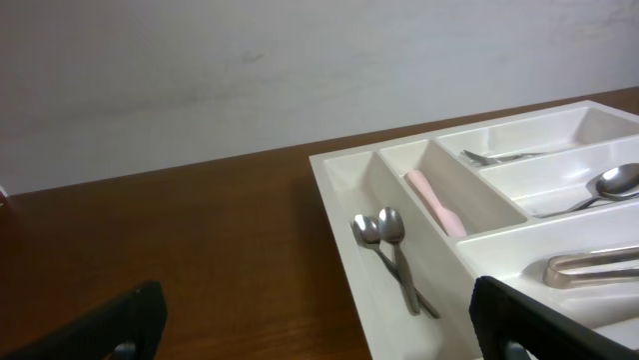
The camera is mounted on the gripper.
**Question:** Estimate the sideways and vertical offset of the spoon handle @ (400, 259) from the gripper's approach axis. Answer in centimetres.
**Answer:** 8.2cm to the right, 14.3cm down.

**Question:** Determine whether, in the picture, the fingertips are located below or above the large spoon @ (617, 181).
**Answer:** Below.

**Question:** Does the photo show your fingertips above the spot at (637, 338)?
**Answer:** Yep.

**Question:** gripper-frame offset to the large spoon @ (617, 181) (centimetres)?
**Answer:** 33.6cm to the right, 8.8cm down, 25.5cm forward.

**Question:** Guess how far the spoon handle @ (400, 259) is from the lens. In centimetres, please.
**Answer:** 32.7cm.

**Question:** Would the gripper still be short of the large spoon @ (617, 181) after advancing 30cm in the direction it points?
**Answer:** Nope.

